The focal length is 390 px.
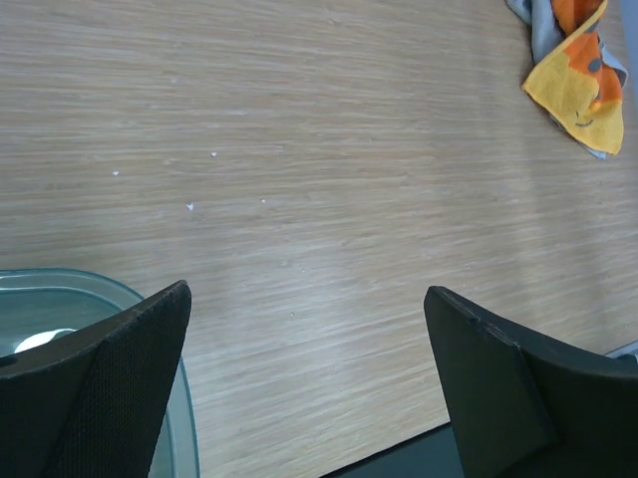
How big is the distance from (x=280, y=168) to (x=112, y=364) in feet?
0.995

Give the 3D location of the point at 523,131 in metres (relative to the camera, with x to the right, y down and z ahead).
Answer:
(0.282, -0.151, 0.536)

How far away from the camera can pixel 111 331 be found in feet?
0.305

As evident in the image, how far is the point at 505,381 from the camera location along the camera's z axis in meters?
0.087

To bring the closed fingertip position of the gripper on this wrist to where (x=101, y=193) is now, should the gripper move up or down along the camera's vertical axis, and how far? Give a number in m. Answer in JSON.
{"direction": "up", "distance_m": 0.056}

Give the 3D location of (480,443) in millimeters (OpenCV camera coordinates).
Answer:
(42, 52, 100)

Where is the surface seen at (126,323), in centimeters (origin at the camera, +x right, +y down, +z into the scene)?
(-4.9, 2.1, 9.8)

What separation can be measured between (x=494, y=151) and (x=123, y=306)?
1.533 ft

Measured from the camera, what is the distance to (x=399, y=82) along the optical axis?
448 millimetres

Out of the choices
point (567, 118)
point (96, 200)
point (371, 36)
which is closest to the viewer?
point (96, 200)

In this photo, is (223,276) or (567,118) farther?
(567,118)

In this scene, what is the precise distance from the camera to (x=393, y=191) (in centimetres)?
43.1

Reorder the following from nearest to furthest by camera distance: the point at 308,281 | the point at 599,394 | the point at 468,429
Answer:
the point at 599,394, the point at 468,429, the point at 308,281

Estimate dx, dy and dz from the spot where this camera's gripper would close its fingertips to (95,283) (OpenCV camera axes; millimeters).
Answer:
(-130, 7, 80)

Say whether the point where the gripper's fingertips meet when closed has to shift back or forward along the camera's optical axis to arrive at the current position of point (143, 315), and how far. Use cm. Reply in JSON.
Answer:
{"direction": "back", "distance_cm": 4.4}

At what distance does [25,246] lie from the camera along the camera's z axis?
0.283 metres

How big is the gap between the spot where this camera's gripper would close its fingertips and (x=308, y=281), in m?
0.230

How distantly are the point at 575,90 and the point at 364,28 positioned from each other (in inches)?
13.28

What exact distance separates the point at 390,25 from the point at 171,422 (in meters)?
0.455

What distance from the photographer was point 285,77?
1.269 ft

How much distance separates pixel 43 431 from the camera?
2.61 inches

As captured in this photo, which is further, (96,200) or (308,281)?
(308,281)

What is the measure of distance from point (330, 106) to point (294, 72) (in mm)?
49

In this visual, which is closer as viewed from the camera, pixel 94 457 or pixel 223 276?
pixel 94 457

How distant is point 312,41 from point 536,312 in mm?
437

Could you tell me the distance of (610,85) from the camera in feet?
1.929

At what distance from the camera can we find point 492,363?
9.3cm
